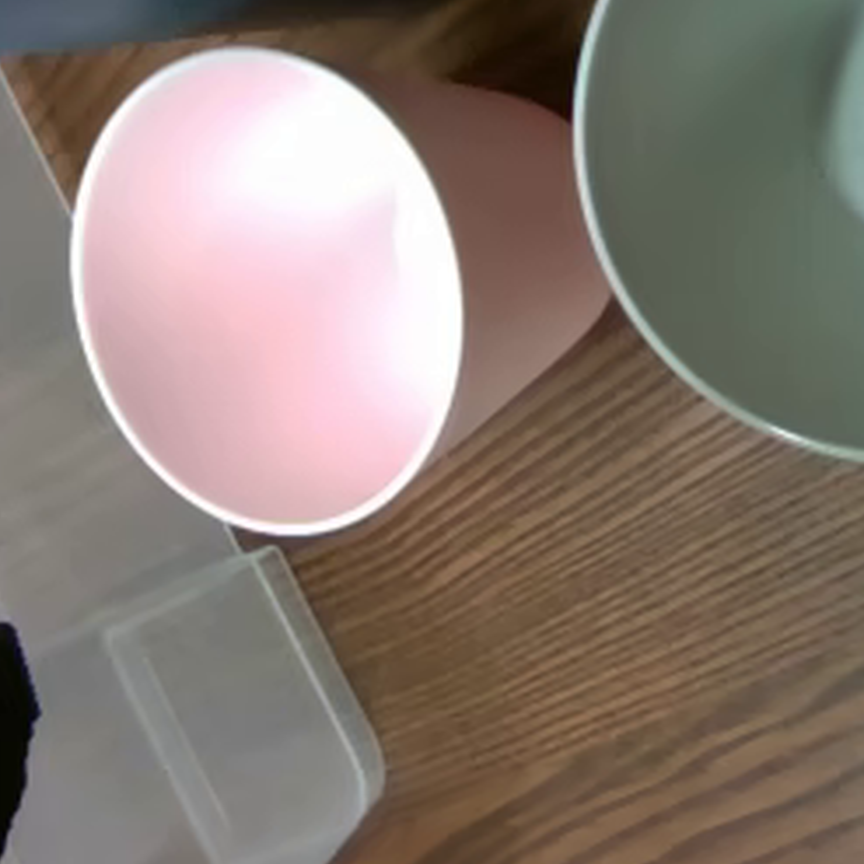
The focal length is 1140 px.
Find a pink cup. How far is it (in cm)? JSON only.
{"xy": [337, 281], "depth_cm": 22.2}
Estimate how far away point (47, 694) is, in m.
0.344
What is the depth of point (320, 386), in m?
0.205
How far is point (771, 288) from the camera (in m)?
0.171
